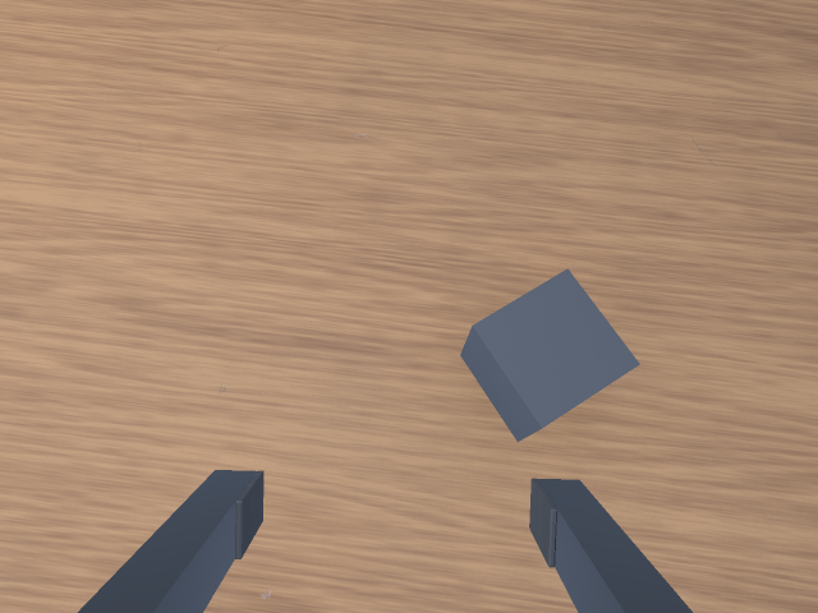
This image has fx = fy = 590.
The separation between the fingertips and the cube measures 1.8 inches.
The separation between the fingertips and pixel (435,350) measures 1.7 inches.
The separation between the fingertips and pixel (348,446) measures 1.1 inches.
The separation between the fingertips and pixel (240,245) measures 3.3 inches.
